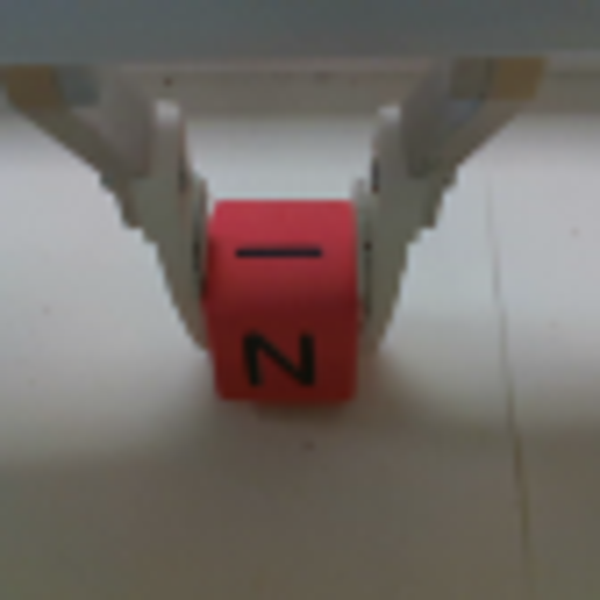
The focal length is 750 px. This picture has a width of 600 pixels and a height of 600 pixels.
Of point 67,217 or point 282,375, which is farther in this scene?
point 67,217

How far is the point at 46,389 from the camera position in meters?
0.199

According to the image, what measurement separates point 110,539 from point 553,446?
107 millimetres

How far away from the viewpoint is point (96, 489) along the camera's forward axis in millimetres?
181

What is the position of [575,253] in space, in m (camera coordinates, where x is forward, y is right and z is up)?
(0.219, 0.078, 0.014)

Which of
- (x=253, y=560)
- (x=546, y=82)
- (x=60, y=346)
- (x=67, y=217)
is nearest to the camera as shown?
(x=253, y=560)

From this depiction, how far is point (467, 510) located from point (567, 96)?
15.9cm

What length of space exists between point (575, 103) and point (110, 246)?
163 millimetres

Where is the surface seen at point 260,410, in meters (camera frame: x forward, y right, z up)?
(0.192, -0.012, -0.028)

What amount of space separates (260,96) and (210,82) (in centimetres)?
2.1

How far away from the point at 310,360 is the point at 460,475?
0.147 ft

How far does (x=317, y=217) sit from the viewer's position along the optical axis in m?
0.179

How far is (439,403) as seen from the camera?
0.191m

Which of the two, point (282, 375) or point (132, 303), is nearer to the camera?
point (282, 375)

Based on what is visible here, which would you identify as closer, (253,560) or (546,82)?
(253,560)

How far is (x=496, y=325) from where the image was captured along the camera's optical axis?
0.205 meters

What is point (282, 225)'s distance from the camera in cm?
17.8

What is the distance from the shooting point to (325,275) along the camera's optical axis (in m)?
0.171

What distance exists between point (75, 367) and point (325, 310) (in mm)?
76

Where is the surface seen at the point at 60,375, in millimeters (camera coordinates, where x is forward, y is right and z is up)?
(202, -66, -20)

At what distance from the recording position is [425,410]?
0.190 meters

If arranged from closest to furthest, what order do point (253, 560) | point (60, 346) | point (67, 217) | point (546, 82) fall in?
1. point (253, 560)
2. point (60, 346)
3. point (67, 217)
4. point (546, 82)

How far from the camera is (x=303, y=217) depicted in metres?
0.179
